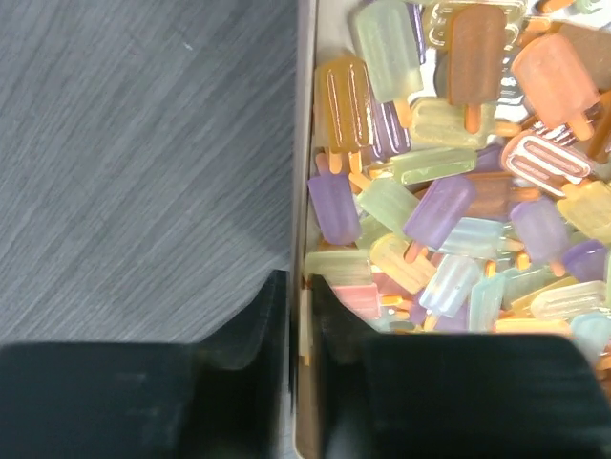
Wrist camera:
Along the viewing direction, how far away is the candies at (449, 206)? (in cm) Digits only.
13.1
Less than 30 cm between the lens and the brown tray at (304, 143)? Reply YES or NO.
YES
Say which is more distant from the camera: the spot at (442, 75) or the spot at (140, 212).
spot at (140, 212)
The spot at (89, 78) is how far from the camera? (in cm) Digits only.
13.1
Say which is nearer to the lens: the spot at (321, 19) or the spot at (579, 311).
spot at (321, 19)
